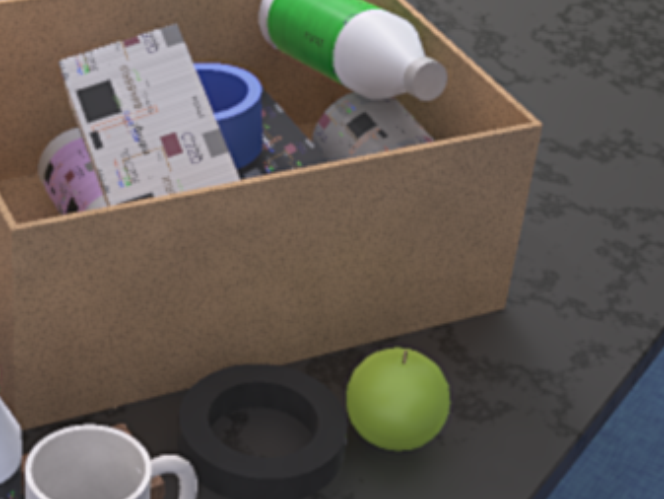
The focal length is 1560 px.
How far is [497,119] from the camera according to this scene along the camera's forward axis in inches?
46.47

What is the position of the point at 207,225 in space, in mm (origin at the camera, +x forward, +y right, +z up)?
(1041, -83, 16)

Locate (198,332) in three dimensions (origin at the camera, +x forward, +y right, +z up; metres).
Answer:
(1.093, -0.094, -0.058)

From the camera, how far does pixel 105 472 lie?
37.40 inches

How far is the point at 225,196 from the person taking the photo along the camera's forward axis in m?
1.034

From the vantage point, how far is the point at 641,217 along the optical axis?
1.361 metres

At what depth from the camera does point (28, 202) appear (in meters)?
1.282

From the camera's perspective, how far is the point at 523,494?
3.508 ft

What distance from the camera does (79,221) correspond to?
3.243ft

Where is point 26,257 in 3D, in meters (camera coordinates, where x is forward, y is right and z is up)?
(0.985, -0.194, -0.005)

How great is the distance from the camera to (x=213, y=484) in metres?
1.036

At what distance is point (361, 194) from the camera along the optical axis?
1.091m
